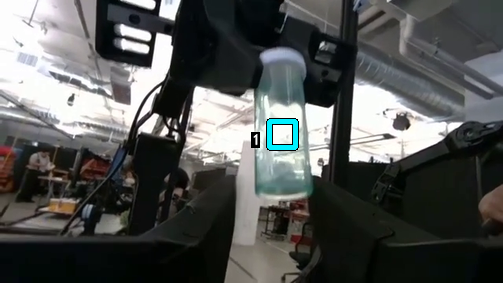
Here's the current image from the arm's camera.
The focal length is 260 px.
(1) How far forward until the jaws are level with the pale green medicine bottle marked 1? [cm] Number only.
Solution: 1.0
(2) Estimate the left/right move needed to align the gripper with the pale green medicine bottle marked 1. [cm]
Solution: right by 0.3
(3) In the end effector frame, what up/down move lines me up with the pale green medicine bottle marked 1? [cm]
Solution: up by 2.1
